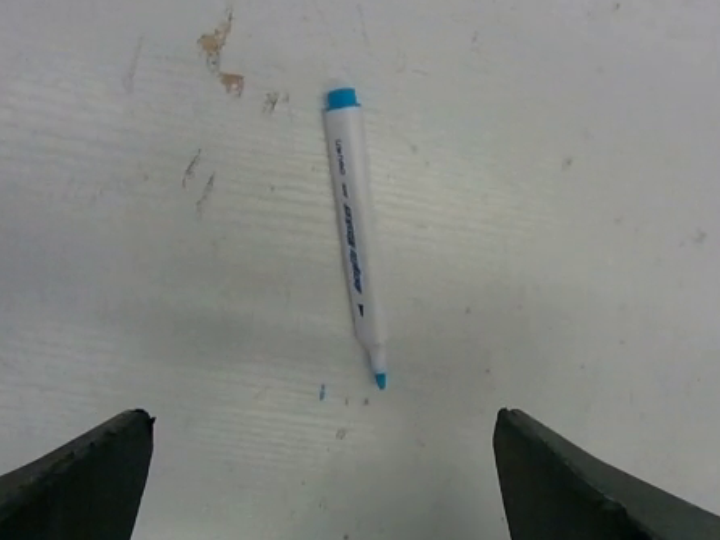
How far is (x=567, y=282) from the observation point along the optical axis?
0.264 meters

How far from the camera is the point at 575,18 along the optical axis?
25.2cm

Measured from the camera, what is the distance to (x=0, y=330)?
0.215 metres

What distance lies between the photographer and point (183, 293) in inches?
8.97

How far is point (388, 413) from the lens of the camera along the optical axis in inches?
9.91

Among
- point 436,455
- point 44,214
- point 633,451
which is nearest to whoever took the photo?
point 44,214

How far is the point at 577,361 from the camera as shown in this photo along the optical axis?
0.885 ft

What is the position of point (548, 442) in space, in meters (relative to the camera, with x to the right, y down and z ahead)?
(0.035, 0.032, 0.115)

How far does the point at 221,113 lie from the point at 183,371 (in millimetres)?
93

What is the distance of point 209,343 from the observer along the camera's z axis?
23.2 centimetres

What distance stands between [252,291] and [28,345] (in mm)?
79

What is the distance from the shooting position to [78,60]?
0.212 metres

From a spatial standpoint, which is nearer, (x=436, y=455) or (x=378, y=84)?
(x=378, y=84)

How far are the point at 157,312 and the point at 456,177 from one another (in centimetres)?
12.3

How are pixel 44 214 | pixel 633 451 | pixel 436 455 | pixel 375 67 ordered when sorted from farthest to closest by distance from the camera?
pixel 633 451
pixel 436 455
pixel 375 67
pixel 44 214

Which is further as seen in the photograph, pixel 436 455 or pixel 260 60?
pixel 436 455

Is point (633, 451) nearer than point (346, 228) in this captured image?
No

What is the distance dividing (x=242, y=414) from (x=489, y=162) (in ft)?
0.449

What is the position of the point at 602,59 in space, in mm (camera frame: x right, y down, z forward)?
(97, -84, 256)

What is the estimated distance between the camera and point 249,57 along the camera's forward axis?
0.737ft

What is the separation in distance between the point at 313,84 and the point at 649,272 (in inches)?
6.44

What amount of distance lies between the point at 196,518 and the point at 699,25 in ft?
0.937

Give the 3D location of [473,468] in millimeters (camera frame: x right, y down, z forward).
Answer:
(49, 85, 264)
